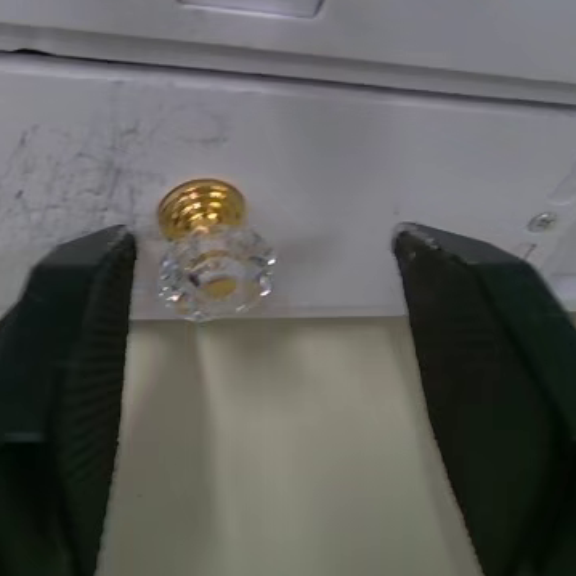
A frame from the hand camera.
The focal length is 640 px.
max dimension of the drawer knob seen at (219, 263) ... 2 centimetres
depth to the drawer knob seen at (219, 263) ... 9 centimetres
